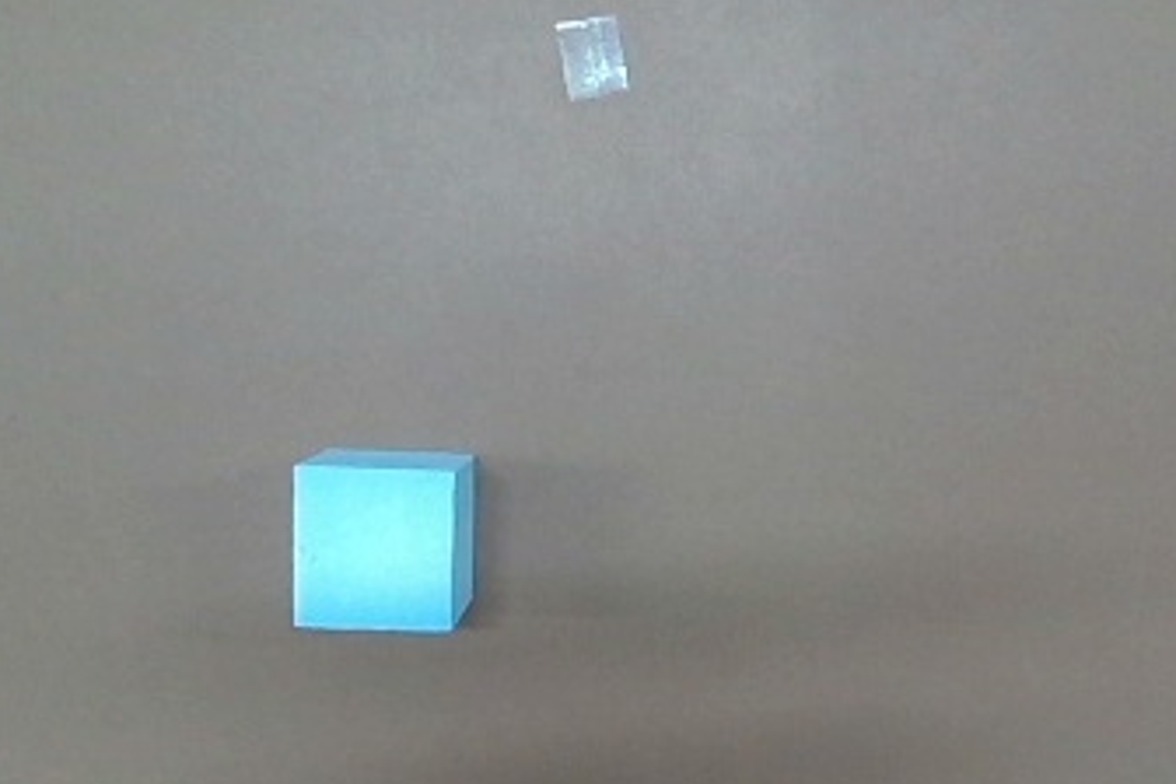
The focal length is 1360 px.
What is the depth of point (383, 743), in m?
0.570
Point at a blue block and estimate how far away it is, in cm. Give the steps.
Pixel: (386, 544)
Endpoints: (292, 542), (474, 542)
Apparent span = 474 - 292 = 182 px
True span ≈ 6.6 cm
Distance from the camera = focal length · true span / apparent span = 1360 · 6.6 / 182 = 49.3 cm
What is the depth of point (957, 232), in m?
0.544
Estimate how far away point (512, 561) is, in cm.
56.0
